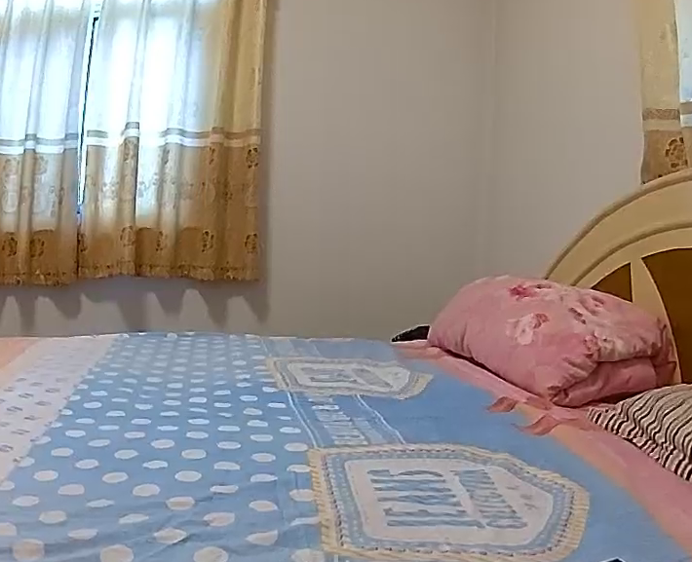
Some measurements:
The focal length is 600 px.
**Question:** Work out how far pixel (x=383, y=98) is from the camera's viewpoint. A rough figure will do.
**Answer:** Roughly 247cm.

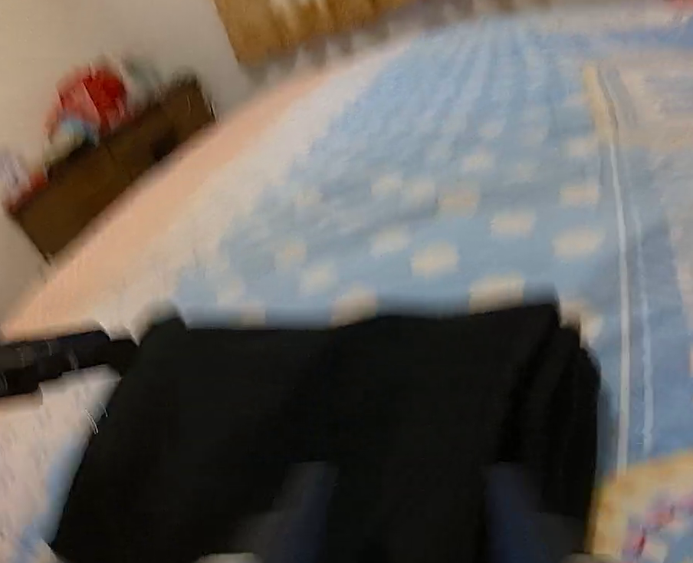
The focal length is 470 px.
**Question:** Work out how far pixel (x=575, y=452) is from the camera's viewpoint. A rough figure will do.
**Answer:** Roughly 13cm.

